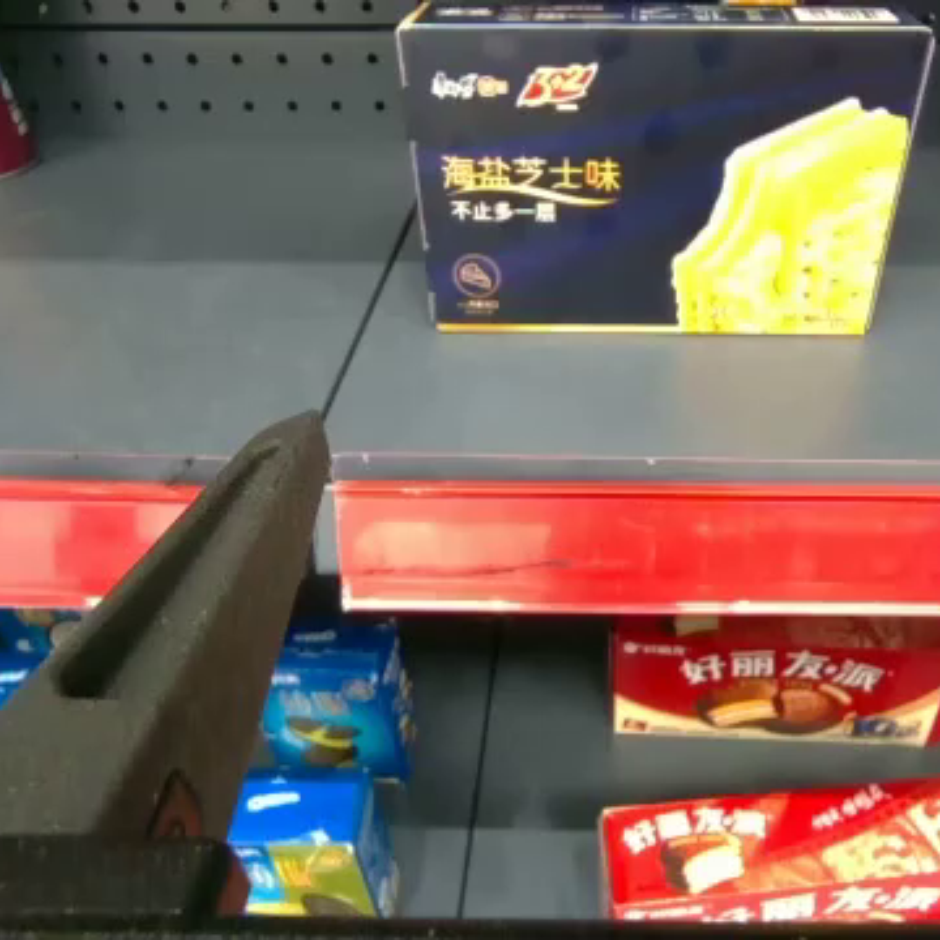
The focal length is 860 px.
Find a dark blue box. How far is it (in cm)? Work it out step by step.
Pixel: (659, 171)
Endpoints: (412, 162), (908, 169)
Size in pixels = √((908 - 412)² + (169 - 162)²) = 496 px
Actual size ≈ 17.0 cm
Distance = focal length × actual size / size in pixels = 860 × 17.0 / 496 = 29.5 cm
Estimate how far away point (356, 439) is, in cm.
27.9
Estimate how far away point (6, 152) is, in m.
0.434
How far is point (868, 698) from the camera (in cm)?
65.3
